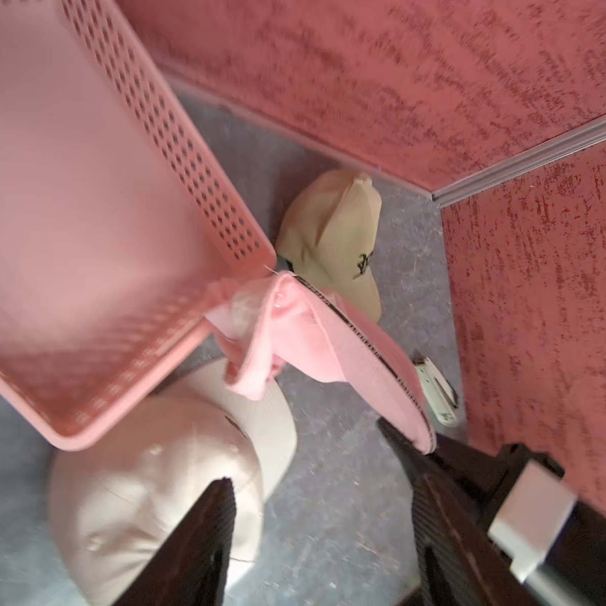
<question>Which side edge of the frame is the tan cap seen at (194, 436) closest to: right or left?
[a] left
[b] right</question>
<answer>a</answer>
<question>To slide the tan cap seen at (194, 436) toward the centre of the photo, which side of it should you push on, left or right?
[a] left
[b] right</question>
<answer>a</answer>
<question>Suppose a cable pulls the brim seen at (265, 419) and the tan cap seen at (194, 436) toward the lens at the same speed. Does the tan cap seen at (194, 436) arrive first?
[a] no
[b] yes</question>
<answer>b</answer>
